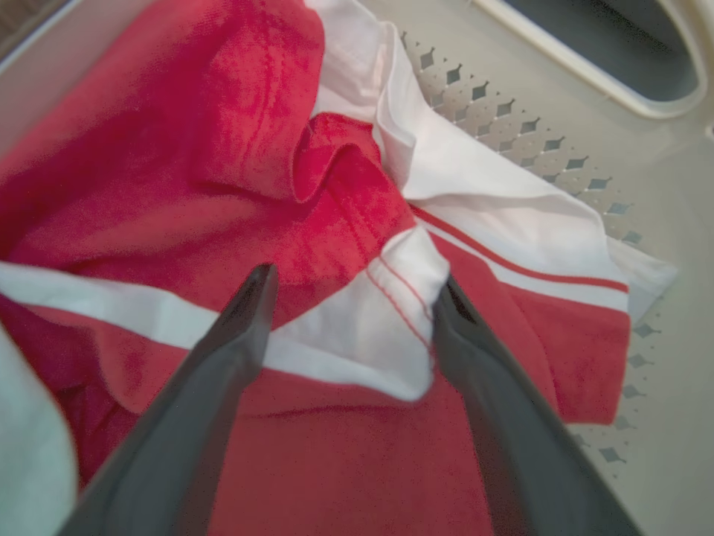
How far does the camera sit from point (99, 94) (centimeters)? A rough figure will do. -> about 9 cm
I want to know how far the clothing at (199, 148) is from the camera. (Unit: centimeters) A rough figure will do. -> about 11 cm
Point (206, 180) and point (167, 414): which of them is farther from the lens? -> point (206, 180)
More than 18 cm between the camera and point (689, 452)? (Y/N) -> N
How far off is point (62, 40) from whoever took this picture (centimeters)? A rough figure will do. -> about 9 cm
